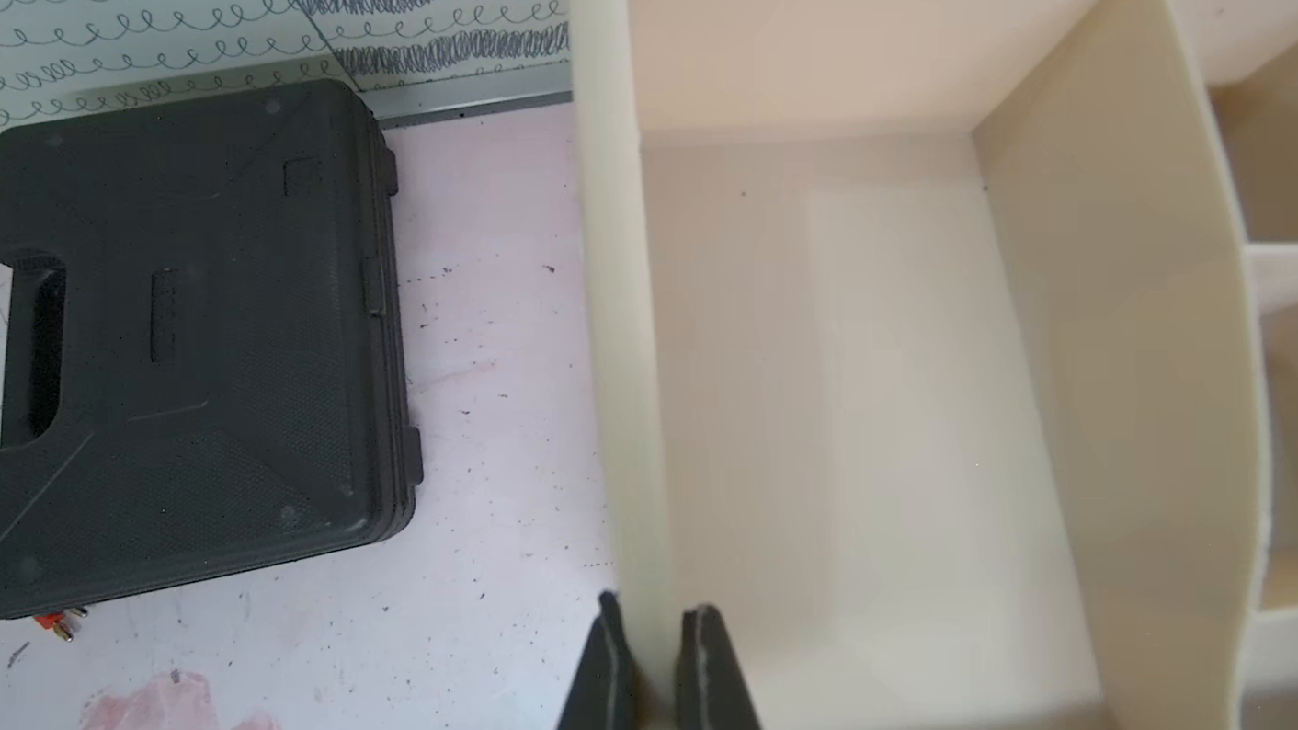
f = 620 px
To pick up the black plastic case at 210,441, how wide is it across? [cm] Format: JSON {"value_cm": 19.7}
